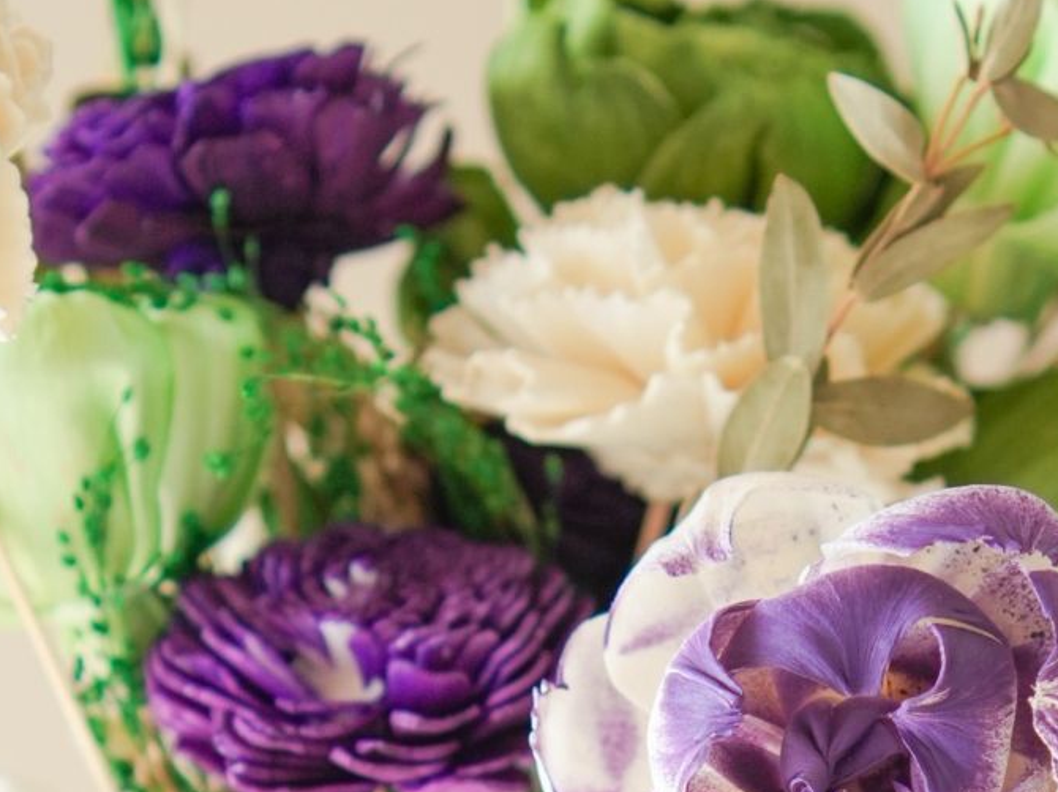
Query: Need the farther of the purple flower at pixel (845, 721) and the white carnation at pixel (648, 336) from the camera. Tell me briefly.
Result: The white carnation lies farther out.
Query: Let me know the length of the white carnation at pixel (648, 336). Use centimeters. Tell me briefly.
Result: Best guess, 7.2 centimeters.
